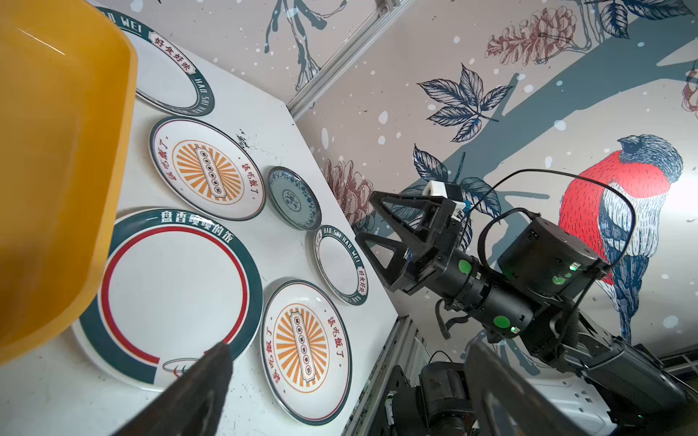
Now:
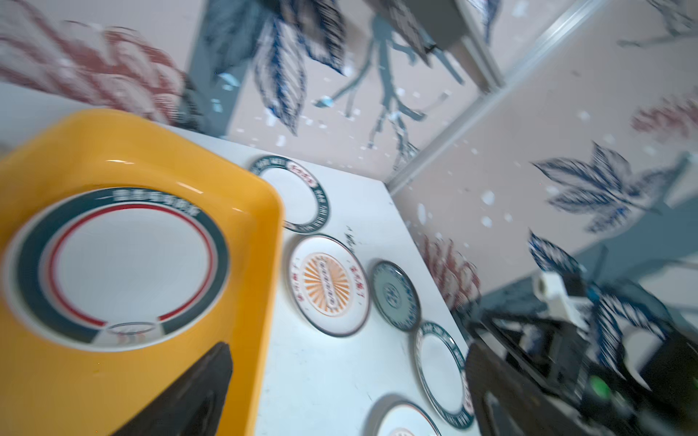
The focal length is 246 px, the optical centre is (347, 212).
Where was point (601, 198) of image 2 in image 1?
[463, 112]
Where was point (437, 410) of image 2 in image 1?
[334, 291]
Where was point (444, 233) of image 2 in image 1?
[346, 155]
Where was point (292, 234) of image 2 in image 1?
[161, 114]
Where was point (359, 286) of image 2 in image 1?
[253, 183]
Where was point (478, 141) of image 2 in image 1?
[376, 62]
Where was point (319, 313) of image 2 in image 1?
[199, 196]
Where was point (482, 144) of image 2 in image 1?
[379, 65]
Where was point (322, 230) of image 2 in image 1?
[202, 118]
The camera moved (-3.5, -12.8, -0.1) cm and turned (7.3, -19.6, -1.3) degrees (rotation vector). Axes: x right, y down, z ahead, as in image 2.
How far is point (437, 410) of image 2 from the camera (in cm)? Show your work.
In image 1: (334, 291)
Lens distortion: small, but non-square pixels can throw off triangulation
Depth by eye ≈ 43.9 cm
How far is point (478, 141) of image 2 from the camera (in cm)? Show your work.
In image 1: (376, 62)
Lens distortion: small, but non-square pixels can throw off triangulation
Depth by eye ≈ 70.3 cm
